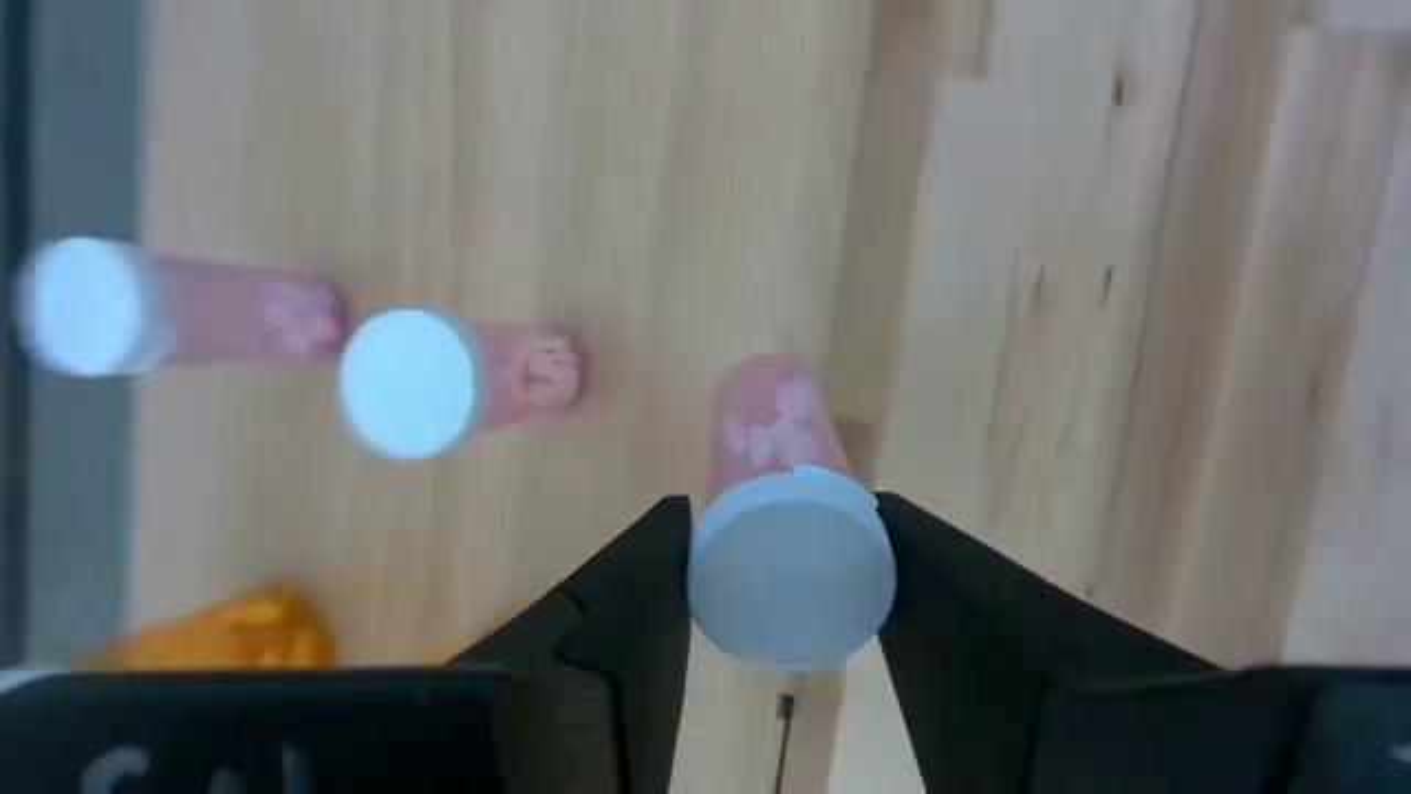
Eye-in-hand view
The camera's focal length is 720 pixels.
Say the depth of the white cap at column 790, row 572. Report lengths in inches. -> Approx. 3.4 in.
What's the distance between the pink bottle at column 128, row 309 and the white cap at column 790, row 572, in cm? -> Approx. 13.3 cm.
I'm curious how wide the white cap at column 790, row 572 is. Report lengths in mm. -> Approx. 25 mm.
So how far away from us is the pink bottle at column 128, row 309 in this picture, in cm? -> Approx. 13.2 cm.
